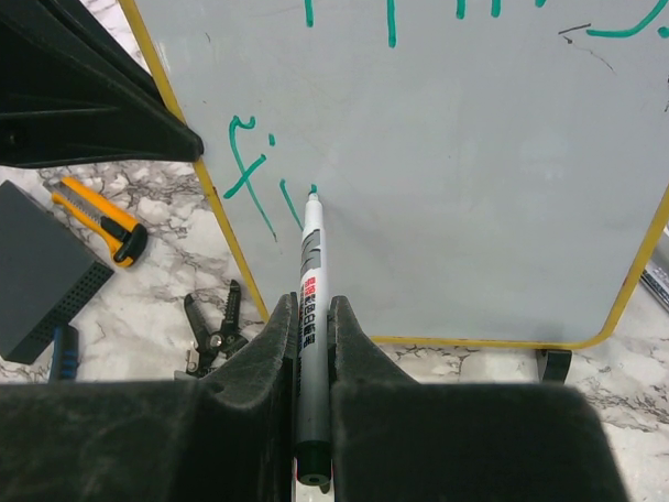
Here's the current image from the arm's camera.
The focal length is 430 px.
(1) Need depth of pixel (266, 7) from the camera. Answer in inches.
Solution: 5.9 inches.
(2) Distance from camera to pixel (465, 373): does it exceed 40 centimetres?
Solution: Nope.
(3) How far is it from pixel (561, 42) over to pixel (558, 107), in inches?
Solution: 1.0 inches.
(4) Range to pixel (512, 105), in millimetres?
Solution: 161 millimetres.
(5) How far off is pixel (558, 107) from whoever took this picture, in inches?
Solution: 6.3 inches.
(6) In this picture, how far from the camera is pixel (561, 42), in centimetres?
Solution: 14.2 centimetres.
